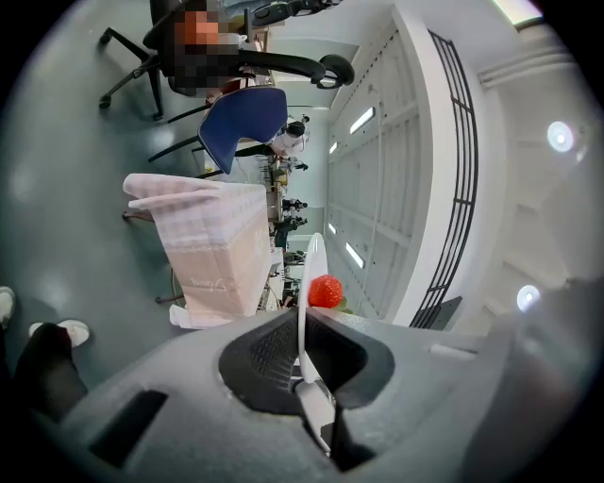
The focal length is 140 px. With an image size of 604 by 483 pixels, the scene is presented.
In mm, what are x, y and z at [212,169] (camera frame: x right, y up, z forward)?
(-942, 732, 1261)

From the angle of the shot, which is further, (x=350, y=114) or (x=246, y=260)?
(x=350, y=114)

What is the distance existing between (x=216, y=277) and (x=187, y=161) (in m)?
1.021

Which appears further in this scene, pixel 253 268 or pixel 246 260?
pixel 253 268

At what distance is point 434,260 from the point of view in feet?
5.016

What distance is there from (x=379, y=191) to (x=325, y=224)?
330.6cm

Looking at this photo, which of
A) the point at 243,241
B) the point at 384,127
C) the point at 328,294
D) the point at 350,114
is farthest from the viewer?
the point at 350,114

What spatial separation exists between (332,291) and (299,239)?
5847 mm

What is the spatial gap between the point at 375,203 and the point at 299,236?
3.511 m

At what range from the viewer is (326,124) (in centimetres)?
438.7

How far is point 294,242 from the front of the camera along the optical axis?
5971mm

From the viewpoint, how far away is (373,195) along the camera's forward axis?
2985 millimetres

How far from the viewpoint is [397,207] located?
7.089ft

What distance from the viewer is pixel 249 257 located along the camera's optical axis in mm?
643

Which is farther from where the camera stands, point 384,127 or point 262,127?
point 384,127

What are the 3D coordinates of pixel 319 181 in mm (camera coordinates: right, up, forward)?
(639, 2190, 5179)

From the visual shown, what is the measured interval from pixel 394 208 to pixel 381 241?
0.731m

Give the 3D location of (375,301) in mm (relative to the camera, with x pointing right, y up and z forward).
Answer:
(1677, -1451, 2934)

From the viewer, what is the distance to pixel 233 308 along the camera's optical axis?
52.4cm

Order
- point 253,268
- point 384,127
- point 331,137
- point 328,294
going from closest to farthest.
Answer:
point 328,294 < point 253,268 < point 384,127 < point 331,137

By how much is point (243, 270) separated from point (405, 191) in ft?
8.198

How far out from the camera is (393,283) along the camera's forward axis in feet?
7.692

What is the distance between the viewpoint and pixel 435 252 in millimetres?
1481
